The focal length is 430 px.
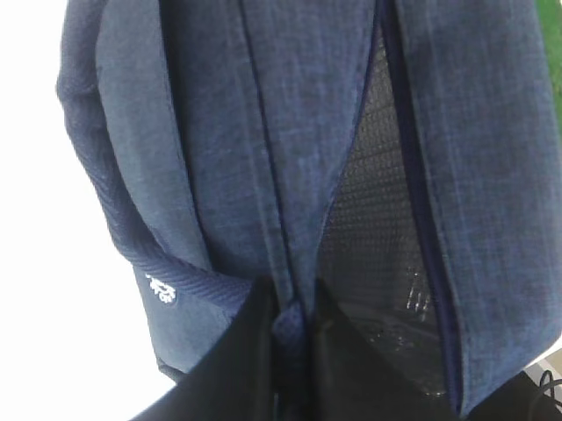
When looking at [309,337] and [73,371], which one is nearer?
[309,337]

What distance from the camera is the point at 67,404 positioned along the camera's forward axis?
0.300m

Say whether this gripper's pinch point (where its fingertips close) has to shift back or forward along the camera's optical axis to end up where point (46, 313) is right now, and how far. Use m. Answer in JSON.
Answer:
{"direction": "forward", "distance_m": 0.177}

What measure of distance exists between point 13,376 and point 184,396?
297 millimetres

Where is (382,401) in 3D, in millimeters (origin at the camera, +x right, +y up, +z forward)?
(15, -31, 65)

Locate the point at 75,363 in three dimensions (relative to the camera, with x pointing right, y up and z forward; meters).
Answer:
(-0.141, -0.115, 0.301)

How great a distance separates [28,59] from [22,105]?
0.103 ft

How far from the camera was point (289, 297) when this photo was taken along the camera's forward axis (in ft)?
0.303

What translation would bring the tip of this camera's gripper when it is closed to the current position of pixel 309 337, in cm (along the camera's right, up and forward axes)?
(0.4, 0.3, -3.3)

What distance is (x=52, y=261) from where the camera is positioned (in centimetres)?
29.7

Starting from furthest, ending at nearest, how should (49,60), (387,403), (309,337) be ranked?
(49,60)
(309,337)
(387,403)

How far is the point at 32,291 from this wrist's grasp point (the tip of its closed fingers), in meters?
0.247

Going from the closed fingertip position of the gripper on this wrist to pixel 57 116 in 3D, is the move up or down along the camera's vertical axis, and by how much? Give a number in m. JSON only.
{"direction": "up", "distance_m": 0.086}

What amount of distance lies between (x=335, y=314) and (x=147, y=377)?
10.18 inches

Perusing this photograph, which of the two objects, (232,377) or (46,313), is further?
(46,313)

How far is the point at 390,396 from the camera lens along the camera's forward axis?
6.7 cm

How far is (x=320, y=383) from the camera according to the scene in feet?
0.234

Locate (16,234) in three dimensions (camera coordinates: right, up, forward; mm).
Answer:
(-178, -26, 294)

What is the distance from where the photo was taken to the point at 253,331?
0.087m

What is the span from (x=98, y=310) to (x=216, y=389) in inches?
10.43

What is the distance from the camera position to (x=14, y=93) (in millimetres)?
291

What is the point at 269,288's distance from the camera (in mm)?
106

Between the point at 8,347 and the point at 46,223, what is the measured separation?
0.088 m

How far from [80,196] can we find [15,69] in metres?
0.094

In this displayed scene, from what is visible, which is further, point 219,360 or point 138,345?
point 138,345

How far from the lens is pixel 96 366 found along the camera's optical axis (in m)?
0.303

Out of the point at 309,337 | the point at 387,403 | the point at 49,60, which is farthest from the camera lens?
the point at 49,60
